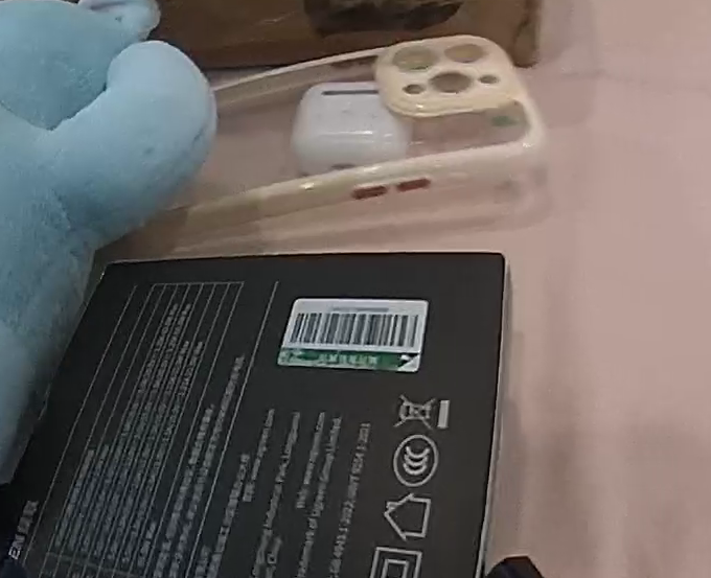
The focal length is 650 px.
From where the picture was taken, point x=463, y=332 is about 12.6 centimetres away.
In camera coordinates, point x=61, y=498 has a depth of 12.2 centimetres.
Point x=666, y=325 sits 16.7 centimetres from the camera.
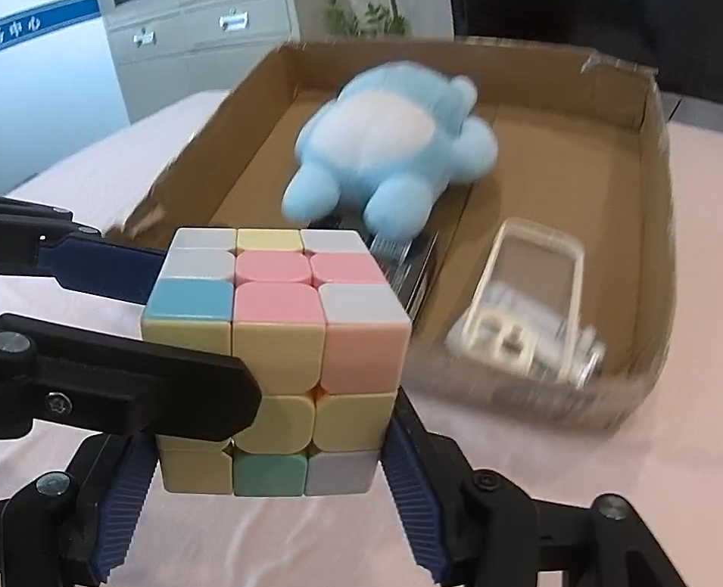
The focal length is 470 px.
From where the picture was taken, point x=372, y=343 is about 8.7 centimetres away.
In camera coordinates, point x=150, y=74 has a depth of 132.0 centimetres.
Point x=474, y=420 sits 27.9 centimetres from the camera.
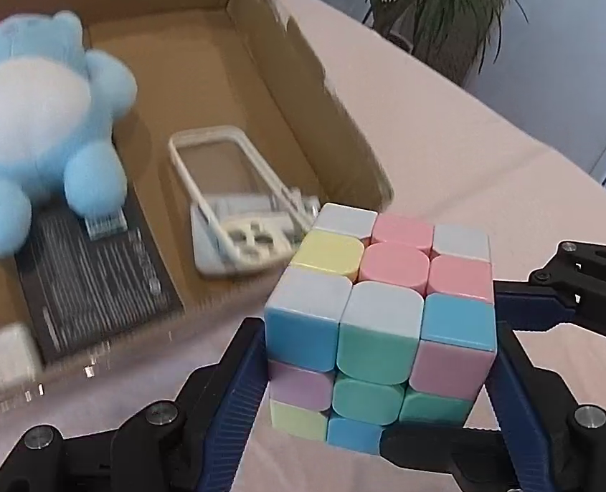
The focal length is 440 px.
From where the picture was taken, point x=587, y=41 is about 123.9 centimetres away.
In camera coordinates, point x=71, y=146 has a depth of 24.1 centimetres.
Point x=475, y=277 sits 10.7 centimetres from the camera.
